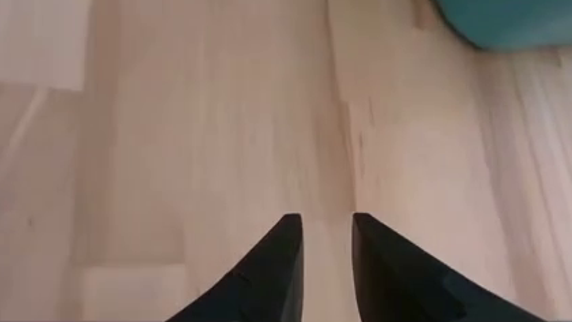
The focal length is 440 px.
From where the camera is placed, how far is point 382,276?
8.0cm

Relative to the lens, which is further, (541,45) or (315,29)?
(541,45)

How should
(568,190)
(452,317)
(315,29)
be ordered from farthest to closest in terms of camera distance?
(568,190) → (315,29) → (452,317)

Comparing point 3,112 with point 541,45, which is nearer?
point 3,112

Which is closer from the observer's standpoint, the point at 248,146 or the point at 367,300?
the point at 367,300

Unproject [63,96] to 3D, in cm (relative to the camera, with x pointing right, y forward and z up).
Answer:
(-9.8, 19.3, 2.9)

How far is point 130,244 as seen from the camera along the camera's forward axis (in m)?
0.186

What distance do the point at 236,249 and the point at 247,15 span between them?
13.1cm

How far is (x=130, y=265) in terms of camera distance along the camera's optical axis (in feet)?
0.601

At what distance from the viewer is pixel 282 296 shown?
6.4cm

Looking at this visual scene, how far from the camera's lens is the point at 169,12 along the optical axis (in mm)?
228

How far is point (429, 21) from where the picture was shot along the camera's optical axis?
31.5 cm

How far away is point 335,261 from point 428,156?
0.319ft

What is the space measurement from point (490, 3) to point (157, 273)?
265 millimetres

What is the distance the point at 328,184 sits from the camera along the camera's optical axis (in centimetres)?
23.6

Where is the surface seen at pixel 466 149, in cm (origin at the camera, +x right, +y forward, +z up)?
(12.0, 29.0, 0.8)

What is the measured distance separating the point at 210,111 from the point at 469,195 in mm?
171

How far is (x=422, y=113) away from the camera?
28.3 cm

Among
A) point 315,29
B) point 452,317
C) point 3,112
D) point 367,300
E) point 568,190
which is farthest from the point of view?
point 568,190

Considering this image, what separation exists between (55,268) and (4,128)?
6.1 cm

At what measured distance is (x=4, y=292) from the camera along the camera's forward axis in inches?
6.39

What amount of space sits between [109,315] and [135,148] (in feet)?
0.234

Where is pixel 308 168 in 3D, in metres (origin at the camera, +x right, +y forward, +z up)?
(0.012, 0.234, -0.004)
